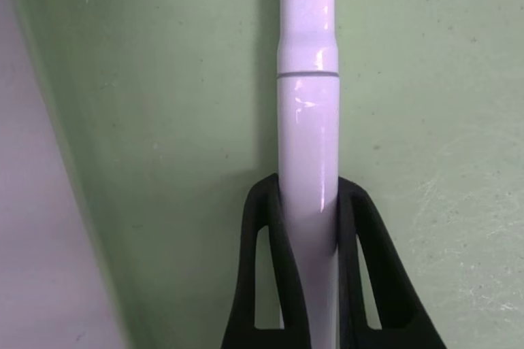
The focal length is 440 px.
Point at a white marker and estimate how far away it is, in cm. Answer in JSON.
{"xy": [307, 111], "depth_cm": 10.7}
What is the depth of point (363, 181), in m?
0.126
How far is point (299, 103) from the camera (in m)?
0.106
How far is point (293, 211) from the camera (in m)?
0.112
